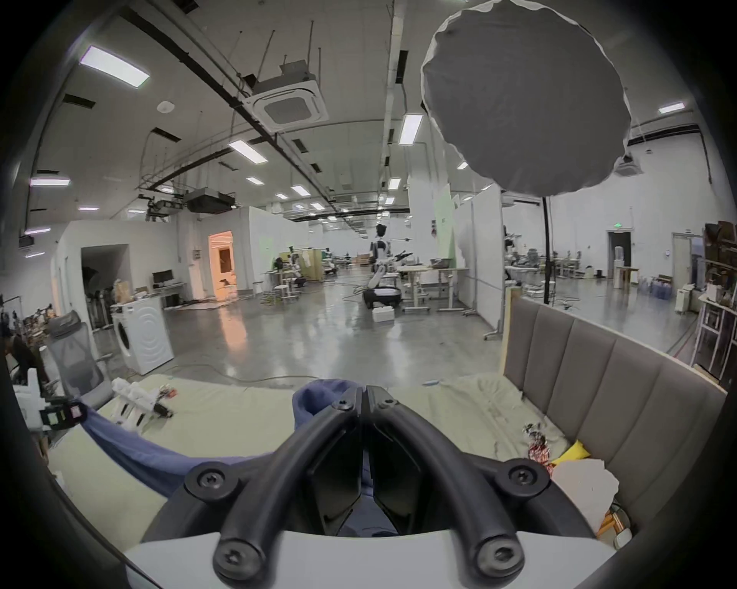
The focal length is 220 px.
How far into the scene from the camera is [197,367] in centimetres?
187.9

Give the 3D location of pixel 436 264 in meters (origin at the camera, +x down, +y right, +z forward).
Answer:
(-0.500, 1.112, 3.463)

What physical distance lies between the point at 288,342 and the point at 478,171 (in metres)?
2.716

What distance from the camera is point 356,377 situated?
1791mm

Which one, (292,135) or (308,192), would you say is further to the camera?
(308,192)

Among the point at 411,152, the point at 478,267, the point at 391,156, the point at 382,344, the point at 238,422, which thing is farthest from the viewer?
the point at 391,156

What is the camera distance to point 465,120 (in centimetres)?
58.5

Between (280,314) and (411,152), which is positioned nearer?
(280,314)

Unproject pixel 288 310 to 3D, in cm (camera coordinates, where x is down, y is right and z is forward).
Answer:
(33.1, -169.7, 441.6)

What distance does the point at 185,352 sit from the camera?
224.4 cm

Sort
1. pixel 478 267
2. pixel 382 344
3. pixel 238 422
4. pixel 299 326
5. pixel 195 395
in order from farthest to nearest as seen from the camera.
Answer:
pixel 299 326 → pixel 478 267 → pixel 382 344 → pixel 195 395 → pixel 238 422

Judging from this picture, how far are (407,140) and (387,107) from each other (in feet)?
2.879

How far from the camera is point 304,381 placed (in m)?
1.756

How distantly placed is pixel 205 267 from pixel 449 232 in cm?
752.5

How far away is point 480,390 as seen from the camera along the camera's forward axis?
72.6 cm

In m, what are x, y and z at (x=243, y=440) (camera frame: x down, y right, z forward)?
(0.484, -0.418, 0.542)

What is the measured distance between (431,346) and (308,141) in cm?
708.1

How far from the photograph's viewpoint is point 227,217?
19.842 feet

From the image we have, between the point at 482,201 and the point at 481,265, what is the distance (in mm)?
879

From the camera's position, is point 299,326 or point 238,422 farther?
point 299,326

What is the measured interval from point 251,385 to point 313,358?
2.403 feet

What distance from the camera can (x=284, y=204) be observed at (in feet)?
23.018

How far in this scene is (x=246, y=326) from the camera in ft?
11.113
